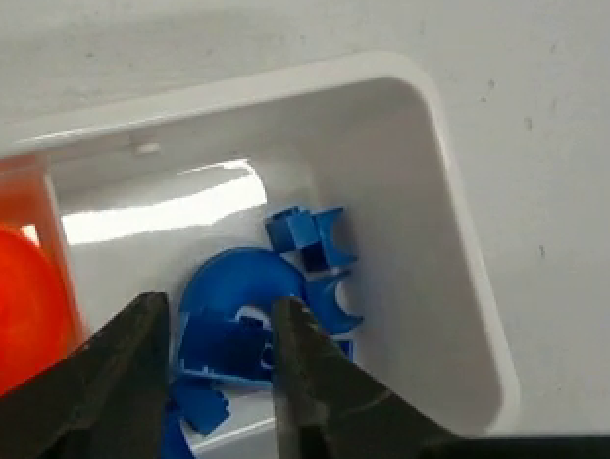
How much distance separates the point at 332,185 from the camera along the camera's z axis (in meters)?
0.225

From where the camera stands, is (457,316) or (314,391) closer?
(314,391)

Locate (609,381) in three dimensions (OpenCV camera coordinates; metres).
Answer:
(0.105, 0.053, 0.271)

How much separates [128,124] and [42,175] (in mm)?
27

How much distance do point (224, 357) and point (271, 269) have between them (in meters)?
0.030

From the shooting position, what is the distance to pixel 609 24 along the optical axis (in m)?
0.287

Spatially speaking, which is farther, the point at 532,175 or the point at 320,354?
the point at 532,175

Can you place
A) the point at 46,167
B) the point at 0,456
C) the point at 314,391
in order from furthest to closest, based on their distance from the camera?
the point at 46,167, the point at 314,391, the point at 0,456

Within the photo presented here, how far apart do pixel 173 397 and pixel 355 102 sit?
0.086 metres

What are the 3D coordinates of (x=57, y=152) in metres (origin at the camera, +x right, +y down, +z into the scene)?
(-0.051, -0.016, 0.156)

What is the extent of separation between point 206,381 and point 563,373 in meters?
0.133

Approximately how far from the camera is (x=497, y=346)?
0.597 feet

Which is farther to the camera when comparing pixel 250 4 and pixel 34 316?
pixel 250 4

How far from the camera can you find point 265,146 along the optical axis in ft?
0.746

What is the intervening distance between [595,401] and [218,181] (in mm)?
150

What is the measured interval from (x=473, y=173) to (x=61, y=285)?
0.142 meters

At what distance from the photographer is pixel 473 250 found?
181 millimetres

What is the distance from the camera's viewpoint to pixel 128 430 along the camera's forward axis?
125 millimetres

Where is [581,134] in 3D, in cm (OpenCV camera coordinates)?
(9.8, -3.4, 27.7)

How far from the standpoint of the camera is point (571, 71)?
27.8cm

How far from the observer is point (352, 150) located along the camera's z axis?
0.687 ft

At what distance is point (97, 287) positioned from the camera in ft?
0.690

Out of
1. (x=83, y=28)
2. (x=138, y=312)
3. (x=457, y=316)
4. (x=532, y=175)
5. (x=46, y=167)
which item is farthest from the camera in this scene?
(x=532, y=175)
